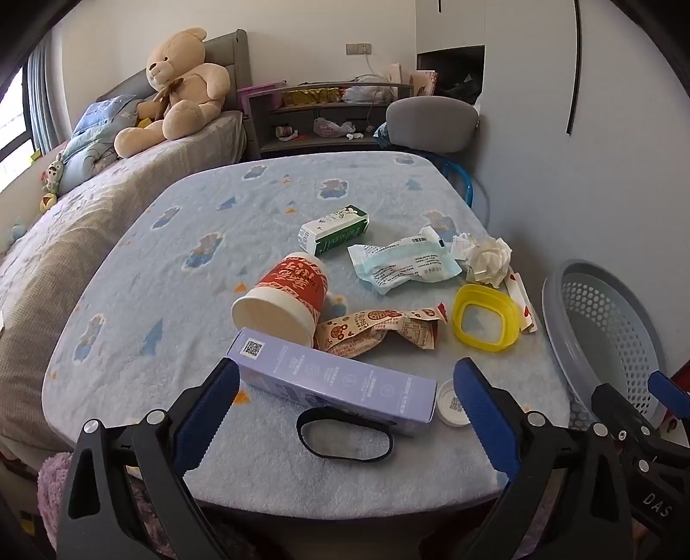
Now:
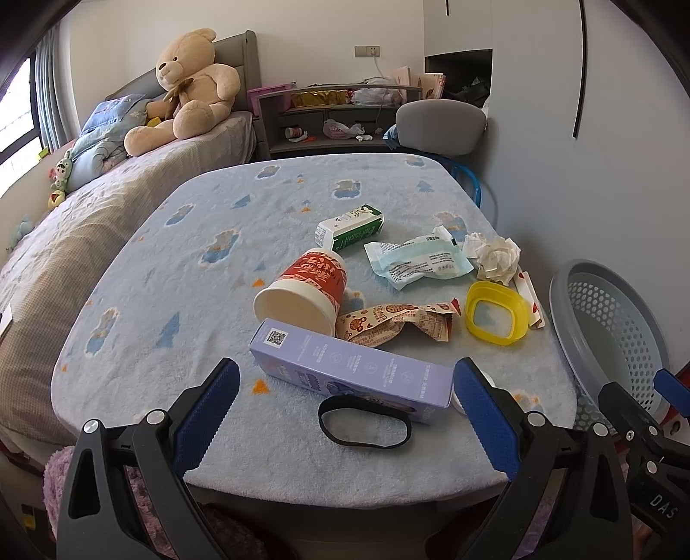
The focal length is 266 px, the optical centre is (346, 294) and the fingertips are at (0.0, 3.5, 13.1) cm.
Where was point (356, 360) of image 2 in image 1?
[334, 372]
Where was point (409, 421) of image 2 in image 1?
[391, 433]
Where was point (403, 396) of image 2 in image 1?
[382, 410]
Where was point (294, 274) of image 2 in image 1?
[271, 281]
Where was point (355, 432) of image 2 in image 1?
[336, 445]
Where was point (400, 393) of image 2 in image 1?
[379, 408]
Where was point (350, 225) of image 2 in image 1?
[333, 227]
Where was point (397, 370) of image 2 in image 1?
[376, 383]
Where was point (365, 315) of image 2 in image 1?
[346, 322]
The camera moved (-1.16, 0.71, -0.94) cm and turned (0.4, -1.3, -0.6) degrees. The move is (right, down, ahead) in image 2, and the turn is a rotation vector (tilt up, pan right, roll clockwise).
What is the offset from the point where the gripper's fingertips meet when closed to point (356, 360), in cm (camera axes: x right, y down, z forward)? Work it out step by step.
In image 1: (334, 372)
Lens distortion: small
Without the rotation = (334, 372) rotated by (-0.4, 1.3, 0.6) degrees = (339, 374)
Parallax in x = 339 - 356 = -17 px
Pixels from centre = 339 - 346 = -7 px
Depth = (focal length × move right - pixels from centre × move ahead) / parallax = (266 × (-1.16) - (-7) × (-0.94)) / (-17) = (-308.56 - 6.58) / (-17) = -315.14 / (-17) = 18.5 cm
Right of the camera ≈ 0.7 cm
Down from the camera ≈ 4.8 cm
Offset = (right, down, depth) - fingertips = (0.7, 4.8, 18.5) - (0.0, 3.5, 13.1) = (0.7, 1.3, 5.4) cm
Would the fingertips close on that exact spot? no
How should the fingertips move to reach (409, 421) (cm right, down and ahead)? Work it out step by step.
In image 1: (391, 433)
Lens distortion: too large to triangulate
Depth by eye ≈ 18.0 cm
Right of the camera ≈ 4.7 cm
Down from the camera ≈ 9.6 cm
Offset = (right, down, depth) - fingertips = (4.7, 9.6, 18.0) - (0.0, 3.5, 13.1) = (4.7, 6.1, 4.9) cm
Would the fingertips close on that exact spot? no
